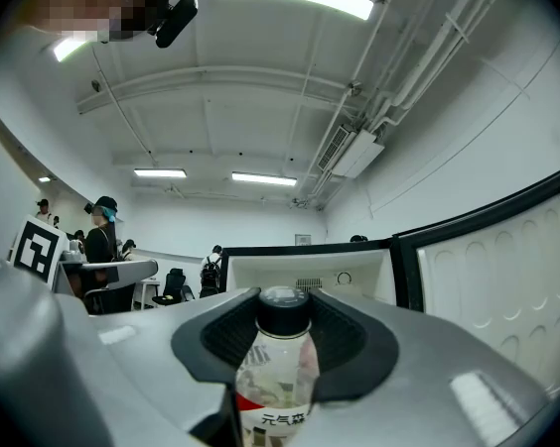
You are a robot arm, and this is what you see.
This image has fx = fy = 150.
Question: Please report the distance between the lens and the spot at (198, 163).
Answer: I'd estimate 2.926 m.

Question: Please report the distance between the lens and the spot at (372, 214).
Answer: I'd estimate 2.487 m.

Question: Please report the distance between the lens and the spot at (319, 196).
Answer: I'd estimate 4.100 m.

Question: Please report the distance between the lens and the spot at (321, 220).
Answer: I'd estimate 4.372 m.

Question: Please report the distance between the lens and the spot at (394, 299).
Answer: I'd estimate 0.250 m.

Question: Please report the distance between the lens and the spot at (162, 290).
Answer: I'd estimate 2.992 m.

